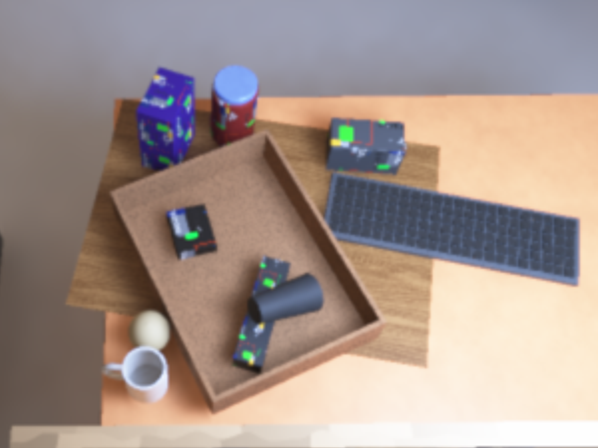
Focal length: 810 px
<question>Any idea how far the cup at 286,299 is from the spot at 174,176? A rough figure will do.</question>
<answer>1 foot</answer>
<question>Depth estimate for the mug at 142,373, please. A rough figure will do.</question>
<answer>4 feet</answer>
<question>How far from the camera would you say the spot at 174,176 is? A rough figure will do.</question>
<answer>5 feet</answer>
<question>Camera-to-cup at 286,299 range? A rough figure will do.</question>
<answer>4 feet</answer>
<question>In terms of distance to the camera, which is greater: the spot at 296,92 or the box at 166,120?</question>
<answer>The spot at 296,92</answer>
<question>What depth would a depth sensor at the camera report for the spot at 236,379? A rough figure will do.</question>
<answer>4 feet</answer>
<question>Depth of the spot at 397,210 from the viewer? A rough figure will do.</question>
<answer>5 feet</answer>
